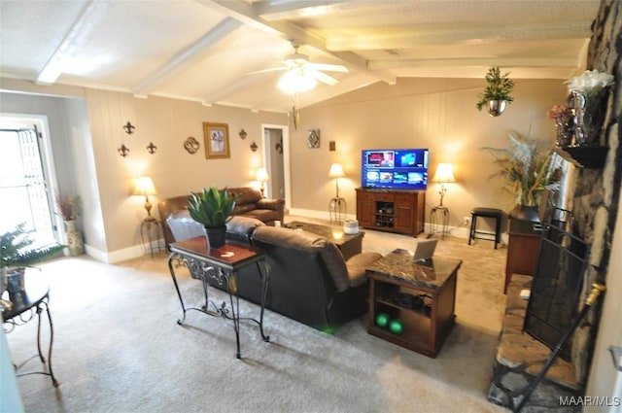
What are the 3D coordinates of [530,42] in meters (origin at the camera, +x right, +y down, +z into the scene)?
(2.16, -1.62, 2.99)

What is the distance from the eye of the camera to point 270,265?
2629mm

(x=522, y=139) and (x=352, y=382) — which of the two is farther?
(x=522, y=139)

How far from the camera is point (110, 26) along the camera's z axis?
111 inches

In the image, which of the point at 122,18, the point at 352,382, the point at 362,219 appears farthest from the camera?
the point at 362,219

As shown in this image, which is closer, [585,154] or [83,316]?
[585,154]

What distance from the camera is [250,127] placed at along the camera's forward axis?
643cm

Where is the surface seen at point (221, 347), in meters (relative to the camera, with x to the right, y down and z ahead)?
(-0.73, 1.15, 2.47)

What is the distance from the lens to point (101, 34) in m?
2.94

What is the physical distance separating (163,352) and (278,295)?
101cm

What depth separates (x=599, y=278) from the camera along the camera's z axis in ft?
5.34

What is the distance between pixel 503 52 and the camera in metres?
3.44

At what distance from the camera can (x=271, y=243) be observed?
2484 millimetres

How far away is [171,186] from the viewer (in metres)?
5.19

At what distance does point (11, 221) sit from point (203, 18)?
4.35 m

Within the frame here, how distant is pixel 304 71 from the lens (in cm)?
319

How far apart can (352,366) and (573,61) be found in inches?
152

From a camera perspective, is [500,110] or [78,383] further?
[500,110]

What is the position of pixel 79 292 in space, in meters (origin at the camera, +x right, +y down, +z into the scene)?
(-2.70, 1.00, 3.54)

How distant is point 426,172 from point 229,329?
4.23m

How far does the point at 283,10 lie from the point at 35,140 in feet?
14.7

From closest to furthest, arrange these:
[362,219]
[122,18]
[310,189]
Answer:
[122,18] → [362,219] → [310,189]

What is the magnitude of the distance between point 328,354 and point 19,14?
12.2 feet
